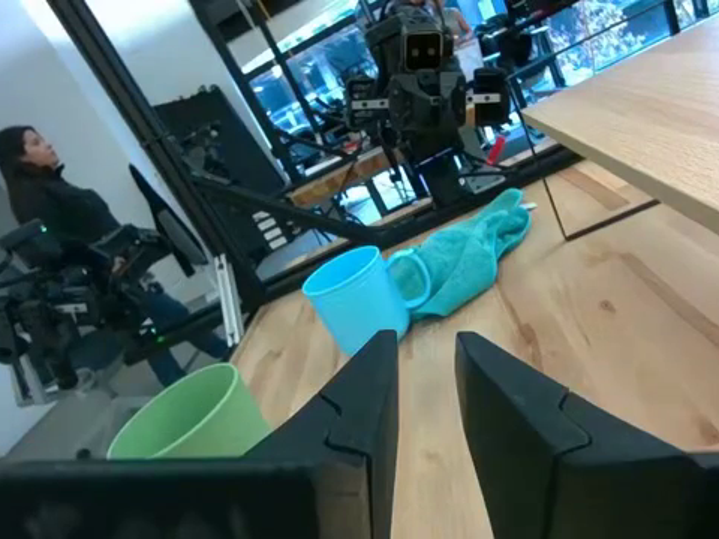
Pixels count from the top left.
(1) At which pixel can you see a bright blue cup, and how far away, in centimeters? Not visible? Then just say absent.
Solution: 361,292, 45.7 cm
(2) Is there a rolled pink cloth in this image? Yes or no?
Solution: No
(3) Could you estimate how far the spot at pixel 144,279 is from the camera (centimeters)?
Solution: ~90.5 cm
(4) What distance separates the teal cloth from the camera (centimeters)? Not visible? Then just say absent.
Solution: ~53.9 cm
